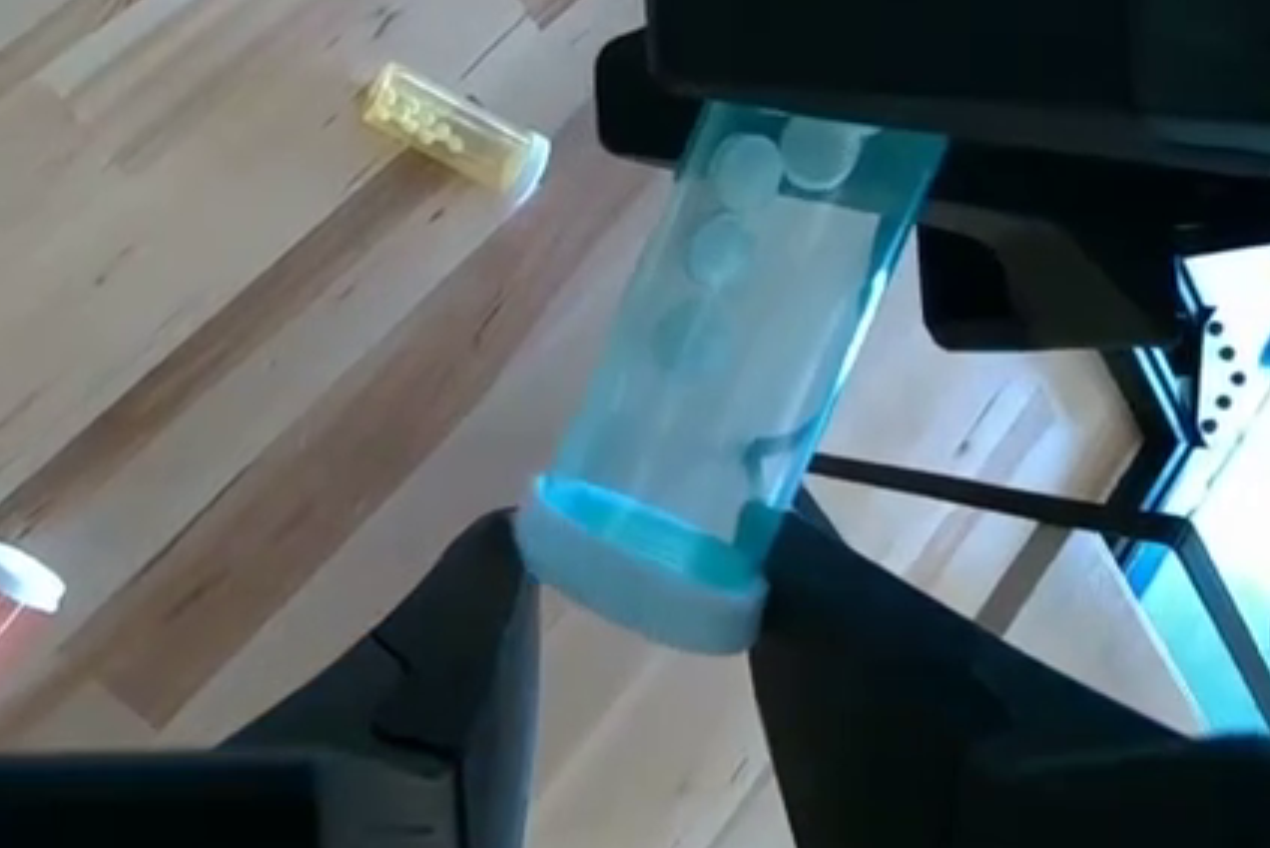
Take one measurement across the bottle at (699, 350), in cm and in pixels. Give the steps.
Real size ≈ 2.3 cm
Endpoints: (617, 319), (835, 403)
Size in pixels = √((835 - 617)² + (403 - 319)²) = 234 px
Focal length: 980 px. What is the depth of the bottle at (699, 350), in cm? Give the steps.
Depth = focal length × real size / size in pixels = 980 × 2.3 / 234 = 9.6 cm
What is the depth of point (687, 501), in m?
0.092
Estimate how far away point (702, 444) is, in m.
0.092
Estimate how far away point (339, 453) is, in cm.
33.8
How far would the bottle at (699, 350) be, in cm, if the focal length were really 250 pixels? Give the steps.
Depth = focal length × real size / size in pixels = 250 × 2.3 / 234 = 2.5 cm
